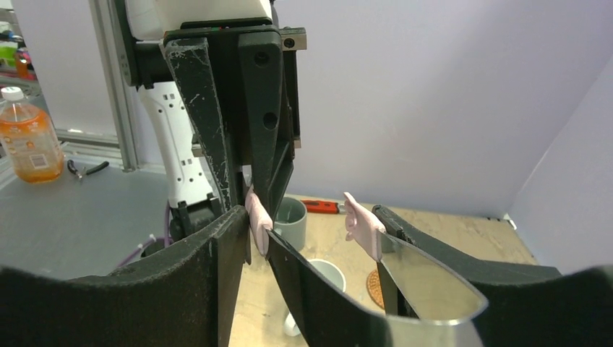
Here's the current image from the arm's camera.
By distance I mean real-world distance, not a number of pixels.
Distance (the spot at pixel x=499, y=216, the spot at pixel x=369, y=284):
53.6 centimetres
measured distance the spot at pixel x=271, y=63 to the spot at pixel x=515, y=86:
74.0 centimetres
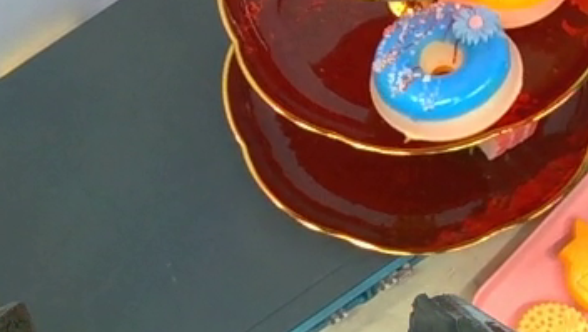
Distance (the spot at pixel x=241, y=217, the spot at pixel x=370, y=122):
16.2 centimetres
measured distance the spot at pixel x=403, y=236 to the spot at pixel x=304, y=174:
7.2 centimetres
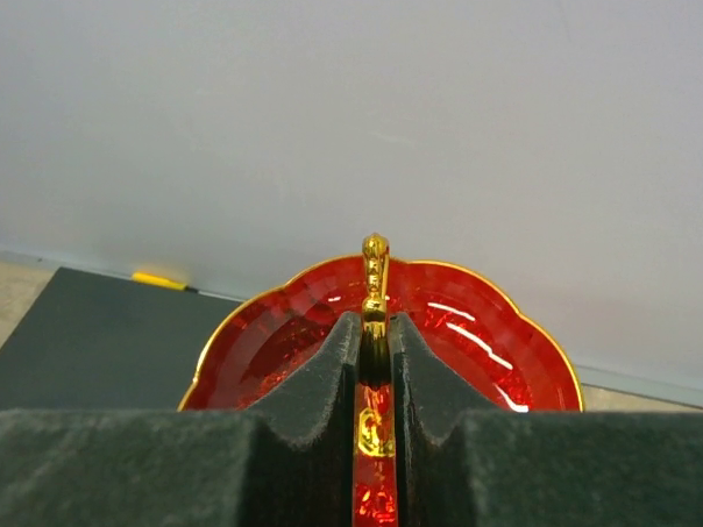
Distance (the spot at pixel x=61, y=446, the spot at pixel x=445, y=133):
42.2 centimetres
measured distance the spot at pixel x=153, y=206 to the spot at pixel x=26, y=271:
26.1 centimetres
